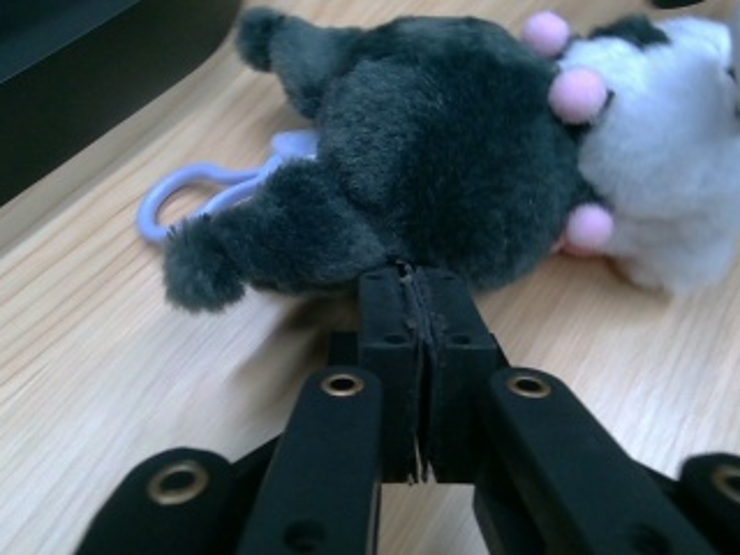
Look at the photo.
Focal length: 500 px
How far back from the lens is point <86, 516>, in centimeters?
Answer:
10.1 centimeters
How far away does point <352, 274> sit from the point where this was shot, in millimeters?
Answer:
92 millimeters
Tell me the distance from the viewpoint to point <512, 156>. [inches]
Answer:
4.1 inches
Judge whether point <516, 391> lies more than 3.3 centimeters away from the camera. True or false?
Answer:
true
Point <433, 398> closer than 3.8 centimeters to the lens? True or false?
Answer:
false
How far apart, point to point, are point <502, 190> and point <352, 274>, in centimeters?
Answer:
3.8 centimeters
